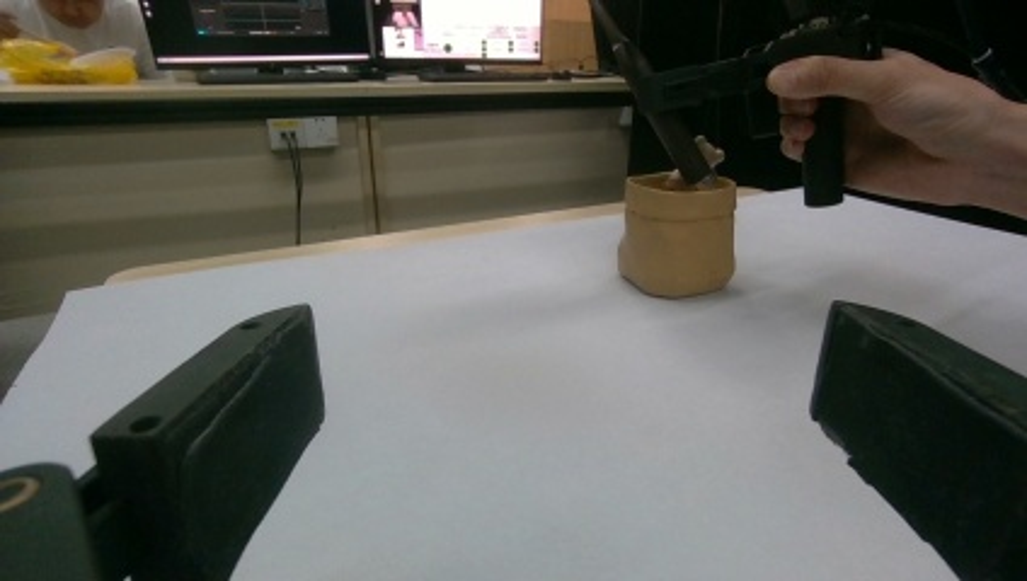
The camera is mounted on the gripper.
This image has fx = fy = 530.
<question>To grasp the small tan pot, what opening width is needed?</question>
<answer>Side to side, the width of the small tan pot is about 7.6 cm.</answer>
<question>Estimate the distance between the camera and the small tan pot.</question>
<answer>Seen from the camera, the small tan pot lies at a depth of 36.5 cm.</answer>
